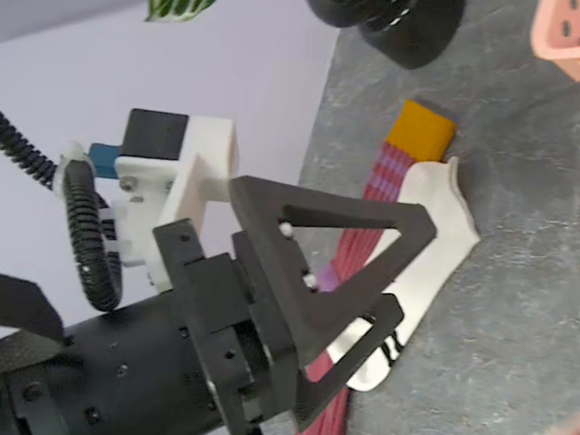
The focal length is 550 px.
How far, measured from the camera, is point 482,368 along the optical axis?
336 millimetres

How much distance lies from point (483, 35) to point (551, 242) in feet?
0.615

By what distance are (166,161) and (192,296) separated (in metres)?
0.079

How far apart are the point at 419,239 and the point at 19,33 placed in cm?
47.4

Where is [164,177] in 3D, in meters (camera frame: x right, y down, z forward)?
(-0.046, -0.014, 0.256)

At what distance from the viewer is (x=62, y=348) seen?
0.667ft

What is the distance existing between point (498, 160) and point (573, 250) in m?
0.097

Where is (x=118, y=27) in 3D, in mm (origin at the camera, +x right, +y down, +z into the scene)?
(-144, -161, 602)

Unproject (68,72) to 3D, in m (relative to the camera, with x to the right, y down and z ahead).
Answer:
(-0.183, -0.117, 0.591)

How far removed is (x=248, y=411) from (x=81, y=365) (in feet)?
0.179

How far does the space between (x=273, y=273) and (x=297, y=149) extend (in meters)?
0.486

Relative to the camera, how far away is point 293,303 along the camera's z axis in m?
0.181

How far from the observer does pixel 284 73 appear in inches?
25.89

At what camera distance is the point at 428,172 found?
414 mm

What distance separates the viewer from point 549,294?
309 mm

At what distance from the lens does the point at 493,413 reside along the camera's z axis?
319 mm

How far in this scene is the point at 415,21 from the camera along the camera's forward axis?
1.480ft

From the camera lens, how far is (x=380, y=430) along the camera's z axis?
40.2cm
